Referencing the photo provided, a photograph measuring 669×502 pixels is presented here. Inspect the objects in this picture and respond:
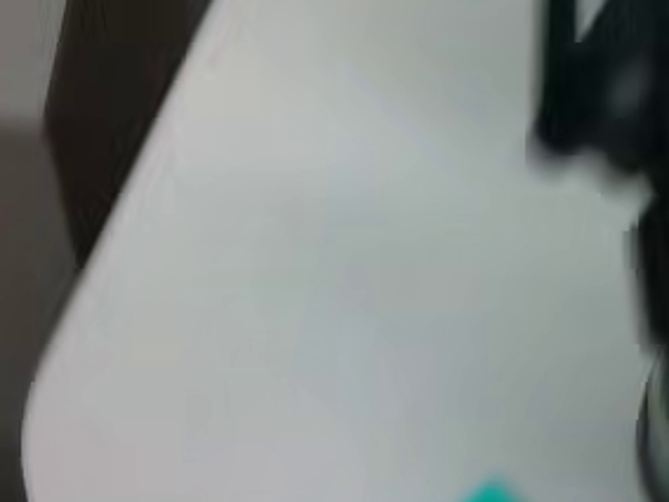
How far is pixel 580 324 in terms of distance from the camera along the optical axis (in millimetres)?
333

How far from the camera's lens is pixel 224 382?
32.6 cm

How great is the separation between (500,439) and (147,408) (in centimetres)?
7.8

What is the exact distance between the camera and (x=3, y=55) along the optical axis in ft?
2.035

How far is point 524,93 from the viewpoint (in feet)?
1.210

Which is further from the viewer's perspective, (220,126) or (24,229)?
(24,229)

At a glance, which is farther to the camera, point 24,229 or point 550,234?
point 24,229

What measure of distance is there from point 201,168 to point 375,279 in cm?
5.2

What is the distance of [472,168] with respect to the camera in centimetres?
35.6

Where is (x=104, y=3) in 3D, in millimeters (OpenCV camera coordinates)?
(-108, -117, 696)

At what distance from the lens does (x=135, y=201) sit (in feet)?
1.152

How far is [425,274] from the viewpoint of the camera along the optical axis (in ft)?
1.117

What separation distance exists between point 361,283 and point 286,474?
1.99 inches

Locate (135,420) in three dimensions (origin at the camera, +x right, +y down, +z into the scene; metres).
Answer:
(-0.043, 0.037, 0.321)

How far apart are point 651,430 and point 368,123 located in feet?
0.383

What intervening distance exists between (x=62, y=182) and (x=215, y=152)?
29.7 cm

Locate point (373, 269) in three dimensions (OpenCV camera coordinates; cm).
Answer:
(0.9, 0.5, 34.1)

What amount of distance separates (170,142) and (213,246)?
32mm

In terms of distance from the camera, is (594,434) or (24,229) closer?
(594,434)

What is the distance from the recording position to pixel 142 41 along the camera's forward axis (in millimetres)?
781

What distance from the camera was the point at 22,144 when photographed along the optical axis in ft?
2.036
